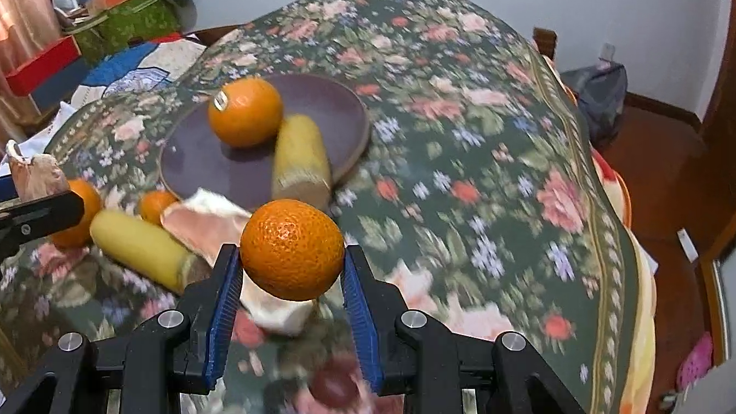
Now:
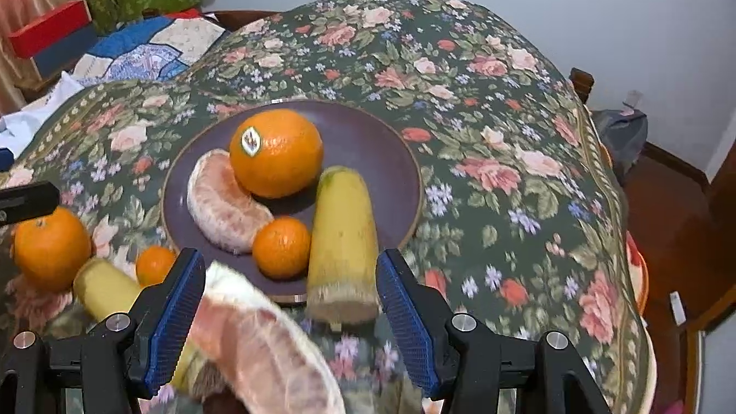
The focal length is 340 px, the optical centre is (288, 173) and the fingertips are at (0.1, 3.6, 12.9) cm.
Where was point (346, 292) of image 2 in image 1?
[298, 176]
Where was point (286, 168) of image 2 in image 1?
[251, 116]
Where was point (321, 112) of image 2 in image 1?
[283, 80]
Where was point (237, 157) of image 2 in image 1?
[212, 116]
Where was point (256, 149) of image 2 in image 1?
[224, 106]
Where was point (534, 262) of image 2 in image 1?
[482, 167]
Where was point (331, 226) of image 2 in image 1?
[287, 143]
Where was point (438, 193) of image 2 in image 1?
[385, 125]
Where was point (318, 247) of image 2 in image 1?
[278, 159]
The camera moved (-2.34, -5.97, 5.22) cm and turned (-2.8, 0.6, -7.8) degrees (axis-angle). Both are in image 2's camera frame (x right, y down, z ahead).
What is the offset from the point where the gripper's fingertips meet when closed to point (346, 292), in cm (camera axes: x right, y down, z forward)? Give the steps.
Same point in image 1: (298, 176)
Lens distortion: small
Without the rotation = (298, 176) rotated by (2.8, -0.6, 7.8) degrees = (295, 161)
Parallax in y = 161 − 292 = -131 px
Pixels from centre = 161 − 173 = -12 px
Depth = (focal length × move down − pixels from centre × move ahead) ÷ parallax = (340 × (-5.97) − (-12) × 5.22) ÷ (-131) = (-2029.8 − (-62.64)) ÷ (-131) = -1967.16 ÷ (-131) = 15.0 cm
Right of the camera ≈ 2.7 cm
Down from the camera ≈ 5.5 cm
Offset = (right, down, depth) − fingertips = (2.7, 5.5, 15.0) − (0.1, 3.6, 12.9) = (2.6, 1.9, 2.1) cm
If I closed now, would that point be between the fingertips? no
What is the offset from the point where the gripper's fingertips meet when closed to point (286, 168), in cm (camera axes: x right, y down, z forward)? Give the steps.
Same point in image 1: (251, 116)
Lens distortion: small
Without the rotation = (251, 116) rotated by (2.8, -0.6, 7.8) degrees = (256, 94)
Parallax in y = 94 − 168 = -74 px
Pixels from centre = 94 − 173 = -79 px
Depth = (focal length × move down − pixels from centre × move ahead) ÷ parallax = (340 × (-5.97) − (-79) × 5.22) ÷ (-74) = (-2029.8 − (-412.38)) ÷ (-74) = -1617.42 ÷ (-74) = 21.9 cm
Right of the camera = (x − centre x) × depth ÷ focal length = (286 − 288) × 21.9 ÷ 340 = -0.1 cm
Down from the camera = (y − centre y) × depth ÷ focal length = (168 − 173) × 21.9 ÷ 340 = -0.3 cm
Offset = (right, down, depth) − fingertips = (-0.1, -0.3, 21.9) − (0.1, 3.6, 12.9) = (-0.2, -3.9, 9.0) cm
If I closed now, would that point be between the fingertips? no
